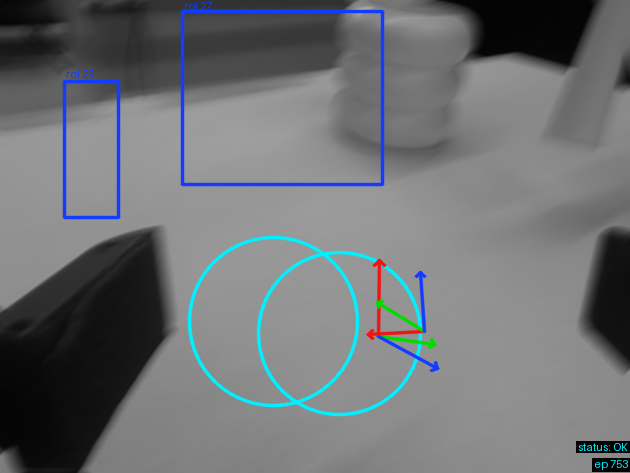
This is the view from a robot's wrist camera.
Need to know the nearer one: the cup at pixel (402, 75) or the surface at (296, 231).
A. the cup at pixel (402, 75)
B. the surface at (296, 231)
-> B
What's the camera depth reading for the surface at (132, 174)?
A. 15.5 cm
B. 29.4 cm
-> B
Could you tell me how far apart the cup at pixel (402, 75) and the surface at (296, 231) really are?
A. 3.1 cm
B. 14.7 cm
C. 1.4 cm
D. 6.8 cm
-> B
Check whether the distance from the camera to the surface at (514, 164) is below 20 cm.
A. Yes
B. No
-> B
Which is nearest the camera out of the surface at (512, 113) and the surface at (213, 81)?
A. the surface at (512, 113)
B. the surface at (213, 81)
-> A
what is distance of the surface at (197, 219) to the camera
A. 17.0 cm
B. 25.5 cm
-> B
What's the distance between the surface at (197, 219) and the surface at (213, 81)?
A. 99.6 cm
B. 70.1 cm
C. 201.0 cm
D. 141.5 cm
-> D
